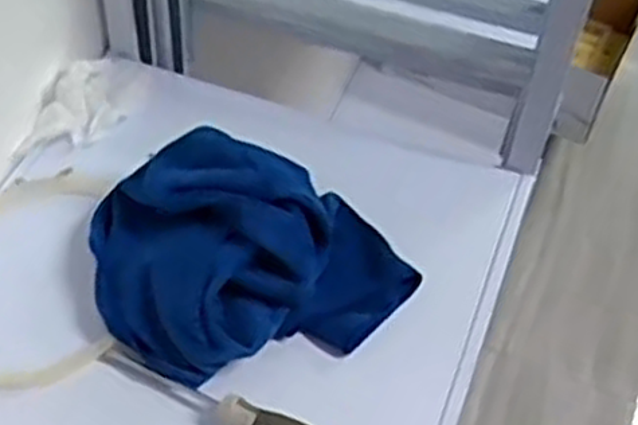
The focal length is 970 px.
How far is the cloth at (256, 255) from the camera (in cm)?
70.7
